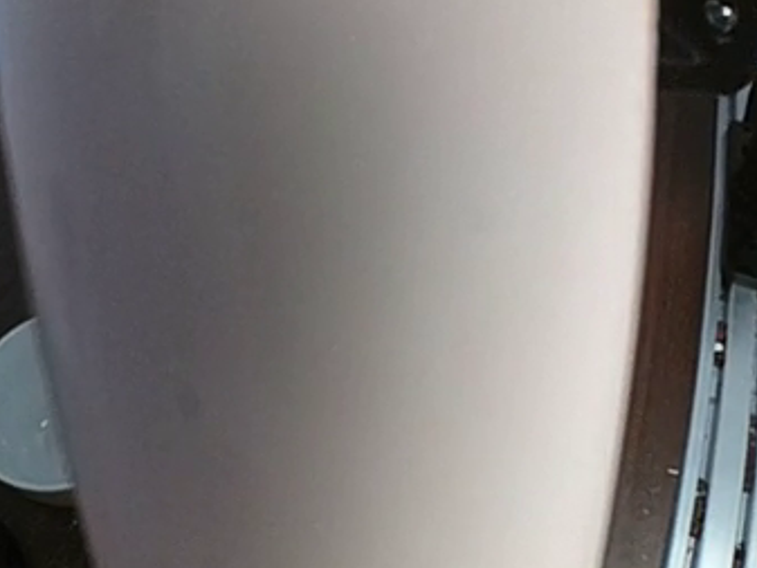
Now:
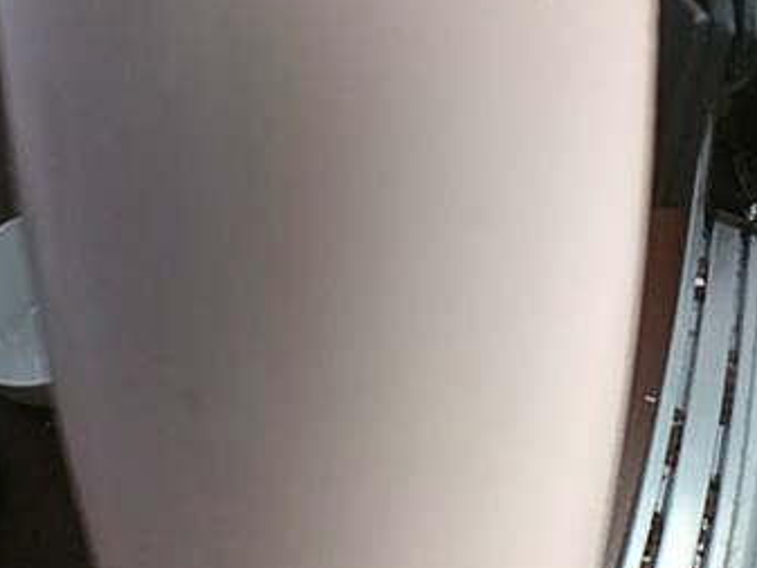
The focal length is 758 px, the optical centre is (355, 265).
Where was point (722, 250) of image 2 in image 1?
[739, 313]
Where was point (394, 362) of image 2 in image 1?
moved
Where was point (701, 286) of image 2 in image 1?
[721, 351]
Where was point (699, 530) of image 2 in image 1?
out of view
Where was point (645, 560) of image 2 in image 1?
out of view
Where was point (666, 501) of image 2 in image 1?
out of view
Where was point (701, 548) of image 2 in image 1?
out of view
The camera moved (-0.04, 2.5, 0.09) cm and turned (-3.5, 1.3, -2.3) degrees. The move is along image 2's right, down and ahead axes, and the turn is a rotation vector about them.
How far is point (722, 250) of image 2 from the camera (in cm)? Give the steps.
Match in image 1: (739, 313)
Lens distortion: too large to triangulate
Estimated depth ≈ 49.8 cm
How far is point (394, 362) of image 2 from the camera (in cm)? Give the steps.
Match in image 1: it moved, so can't triangulate
Estimated depth ≈ 4.0 cm
